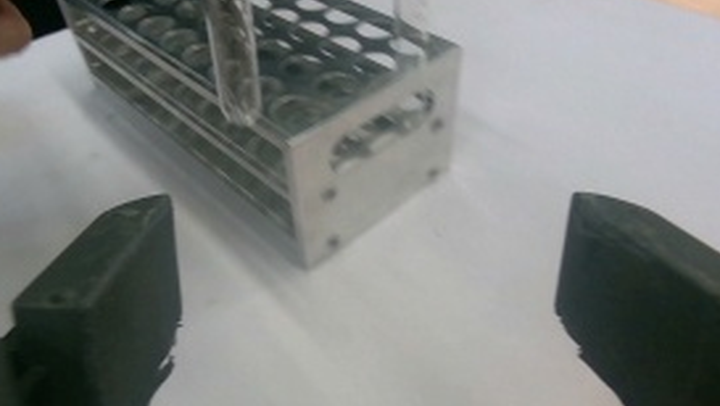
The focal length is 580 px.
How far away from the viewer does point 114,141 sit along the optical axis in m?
0.354

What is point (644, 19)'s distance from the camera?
0.424m

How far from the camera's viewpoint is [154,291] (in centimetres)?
8.9

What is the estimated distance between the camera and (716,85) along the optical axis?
1.178 feet

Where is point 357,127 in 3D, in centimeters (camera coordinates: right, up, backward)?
(-0.2, 3.3, -26.0)

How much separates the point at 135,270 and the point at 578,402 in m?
0.190

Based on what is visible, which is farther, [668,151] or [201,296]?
[668,151]

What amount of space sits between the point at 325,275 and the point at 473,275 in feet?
0.223

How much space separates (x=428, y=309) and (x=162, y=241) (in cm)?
17.5

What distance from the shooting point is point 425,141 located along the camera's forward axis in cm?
28.7

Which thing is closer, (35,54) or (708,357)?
(708,357)

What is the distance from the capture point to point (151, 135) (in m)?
0.356

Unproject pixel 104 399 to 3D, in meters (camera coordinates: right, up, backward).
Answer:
(-0.033, -0.025, -0.071)

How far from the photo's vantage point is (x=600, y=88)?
36.5 centimetres

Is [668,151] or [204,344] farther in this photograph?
[668,151]

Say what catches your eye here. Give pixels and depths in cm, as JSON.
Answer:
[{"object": "metal rack", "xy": [386, 162], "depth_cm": 27.1}]

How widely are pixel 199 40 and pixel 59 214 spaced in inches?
4.87

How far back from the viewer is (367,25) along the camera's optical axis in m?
0.289
